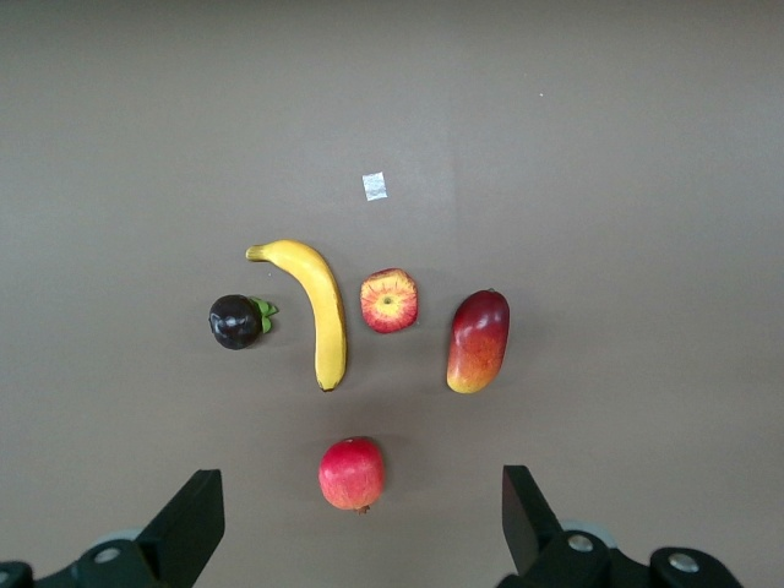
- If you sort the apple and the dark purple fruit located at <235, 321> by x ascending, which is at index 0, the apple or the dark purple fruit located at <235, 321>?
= the dark purple fruit
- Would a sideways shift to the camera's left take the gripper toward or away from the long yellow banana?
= toward
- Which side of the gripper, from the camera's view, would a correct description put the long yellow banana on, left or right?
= left
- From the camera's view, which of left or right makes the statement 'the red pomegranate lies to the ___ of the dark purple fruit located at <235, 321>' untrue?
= left
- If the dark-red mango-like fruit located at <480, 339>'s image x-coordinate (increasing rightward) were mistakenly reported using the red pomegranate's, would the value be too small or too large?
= too small
